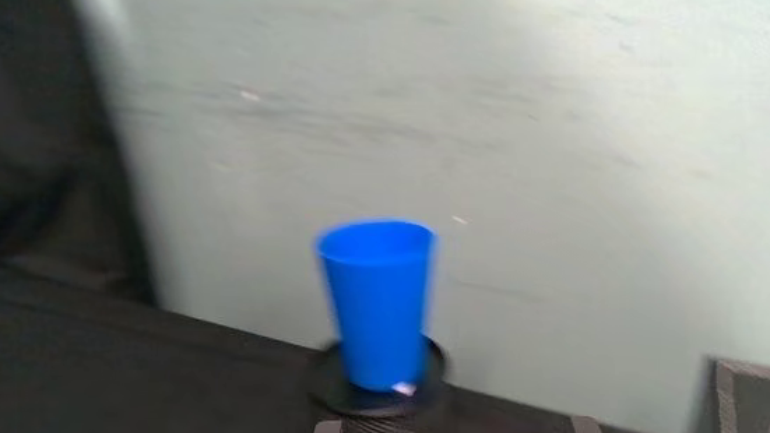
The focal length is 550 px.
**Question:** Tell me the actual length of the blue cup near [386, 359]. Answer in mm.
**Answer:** 96

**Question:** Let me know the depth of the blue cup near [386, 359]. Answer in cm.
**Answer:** 29.4

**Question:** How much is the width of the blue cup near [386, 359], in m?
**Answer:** 0.048

